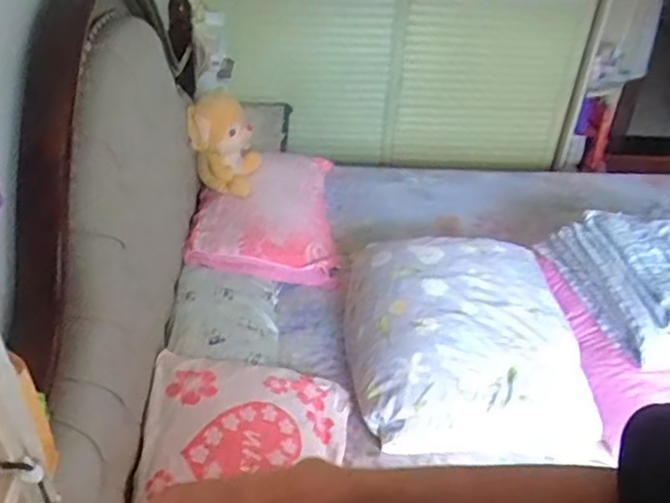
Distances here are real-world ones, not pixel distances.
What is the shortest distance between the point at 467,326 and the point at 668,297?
0.465 m

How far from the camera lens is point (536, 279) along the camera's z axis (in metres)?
1.788

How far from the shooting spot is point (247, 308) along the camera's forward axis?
175.5 centimetres

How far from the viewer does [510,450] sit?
1.493 meters

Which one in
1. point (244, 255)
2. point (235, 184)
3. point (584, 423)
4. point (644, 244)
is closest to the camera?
point (584, 423)

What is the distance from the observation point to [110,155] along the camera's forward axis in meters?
1.133

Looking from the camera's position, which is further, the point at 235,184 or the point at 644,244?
the point at 235,184

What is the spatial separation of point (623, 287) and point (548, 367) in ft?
0.937

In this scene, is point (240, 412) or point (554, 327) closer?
point (240, 412)

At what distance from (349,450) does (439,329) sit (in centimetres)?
35.2

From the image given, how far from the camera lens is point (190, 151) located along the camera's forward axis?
1960 millimetres

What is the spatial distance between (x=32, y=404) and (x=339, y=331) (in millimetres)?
1274

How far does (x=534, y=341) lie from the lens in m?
1.593

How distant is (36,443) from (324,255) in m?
1.567

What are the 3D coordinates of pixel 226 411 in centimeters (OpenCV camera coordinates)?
(-23.1, 34.2, 137.0)

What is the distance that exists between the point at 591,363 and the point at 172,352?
1024 mm

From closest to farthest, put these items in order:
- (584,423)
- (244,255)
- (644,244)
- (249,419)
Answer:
(249,419) → (584,423) → (644,244) → (244,255)

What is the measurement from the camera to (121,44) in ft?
5.313

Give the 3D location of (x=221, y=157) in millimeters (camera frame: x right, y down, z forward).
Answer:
(-364, -302, 2067)

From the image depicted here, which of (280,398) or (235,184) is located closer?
(280,398)

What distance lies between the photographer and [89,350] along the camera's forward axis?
3.571 ft

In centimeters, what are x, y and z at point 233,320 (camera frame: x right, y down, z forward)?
(-26.8, 18.1, 168.9)

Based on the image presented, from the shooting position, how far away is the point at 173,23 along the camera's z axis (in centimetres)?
225.5
